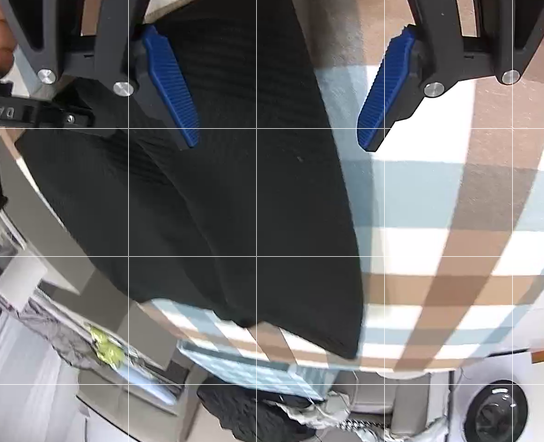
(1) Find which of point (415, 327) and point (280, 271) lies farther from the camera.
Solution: Point (415, 327)
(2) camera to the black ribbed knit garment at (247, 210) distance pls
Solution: ~22.2 cm
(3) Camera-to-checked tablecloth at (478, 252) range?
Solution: ~21.3 cm
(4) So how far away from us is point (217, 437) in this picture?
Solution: ~236.0 cm
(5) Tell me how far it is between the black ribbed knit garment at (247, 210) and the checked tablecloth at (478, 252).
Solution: ~21.6 cm
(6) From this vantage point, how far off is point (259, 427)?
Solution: ~160.8 cm
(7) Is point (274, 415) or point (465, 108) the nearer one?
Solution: Point (465, 108)
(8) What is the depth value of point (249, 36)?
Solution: ~12.4 cm
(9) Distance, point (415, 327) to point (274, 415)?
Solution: ~165.4 cm
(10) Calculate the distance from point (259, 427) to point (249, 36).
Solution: ~214.5 cm
